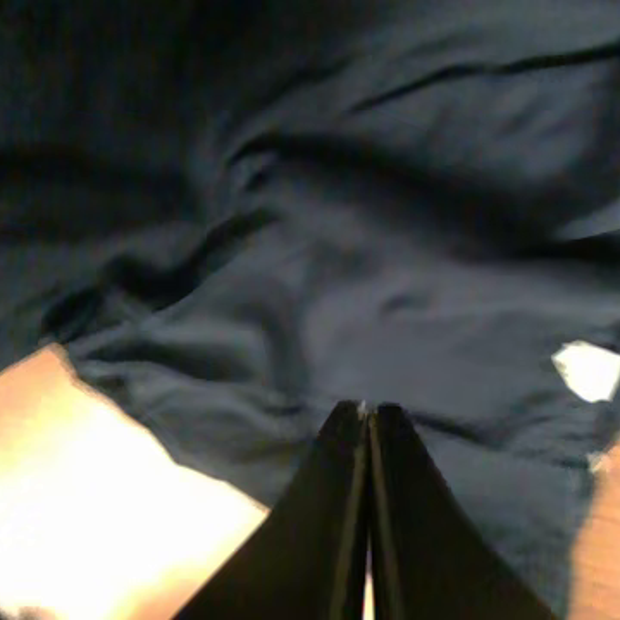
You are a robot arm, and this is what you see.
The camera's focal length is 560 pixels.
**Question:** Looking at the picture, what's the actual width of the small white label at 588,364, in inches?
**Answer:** 1.0 inches.

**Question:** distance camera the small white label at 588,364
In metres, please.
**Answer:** 0.221 metres.

